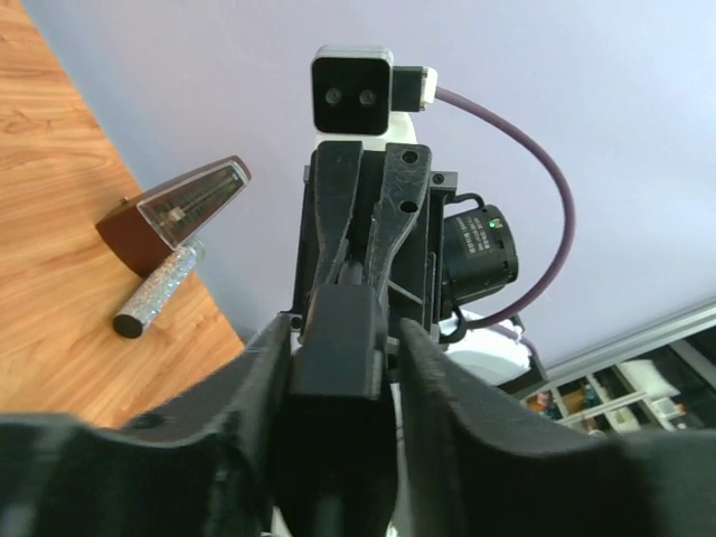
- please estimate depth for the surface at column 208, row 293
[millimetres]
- 799 mm, roughly.
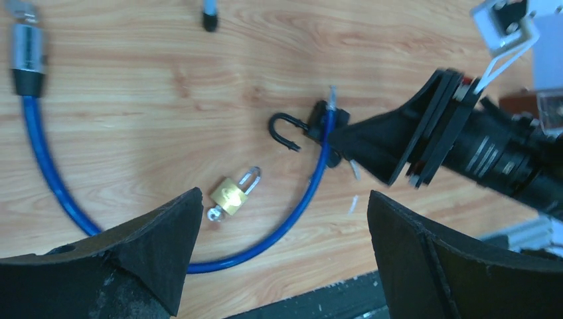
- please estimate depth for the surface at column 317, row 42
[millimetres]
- 405 mm, roughly.
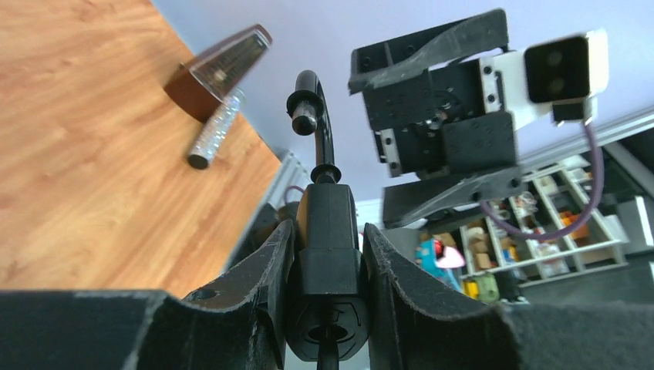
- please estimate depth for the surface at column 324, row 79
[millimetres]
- 755 mm, roughly.
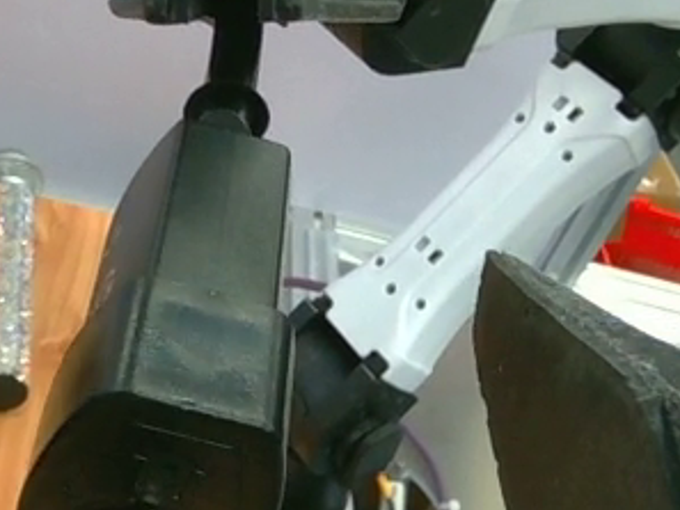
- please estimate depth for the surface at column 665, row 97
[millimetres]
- 516 mm, roughly.
